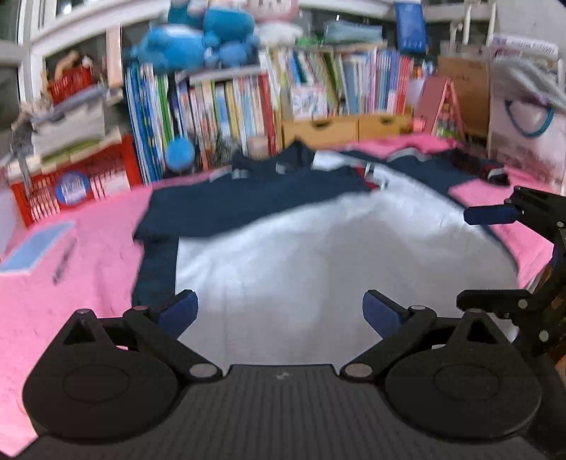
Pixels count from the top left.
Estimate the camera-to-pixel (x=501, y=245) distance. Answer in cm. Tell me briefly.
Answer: 23.9 centimeters or so.
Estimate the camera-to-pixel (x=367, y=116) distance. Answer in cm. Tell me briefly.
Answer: 71.2 centimeters or so.
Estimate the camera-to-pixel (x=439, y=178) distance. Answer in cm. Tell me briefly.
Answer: 45.2 centimeters or so.
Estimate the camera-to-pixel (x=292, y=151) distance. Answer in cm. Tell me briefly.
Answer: 58.0 centimeters or so.
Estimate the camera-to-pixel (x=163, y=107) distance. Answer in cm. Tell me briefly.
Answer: 52.4 centimeters or so.
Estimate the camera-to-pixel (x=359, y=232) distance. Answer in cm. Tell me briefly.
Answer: 28.9 centimeters or so.
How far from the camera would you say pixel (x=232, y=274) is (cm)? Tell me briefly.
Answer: About 24.8 centimeters.
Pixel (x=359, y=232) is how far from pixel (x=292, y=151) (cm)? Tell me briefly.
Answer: About 34.8 centimeters apart.
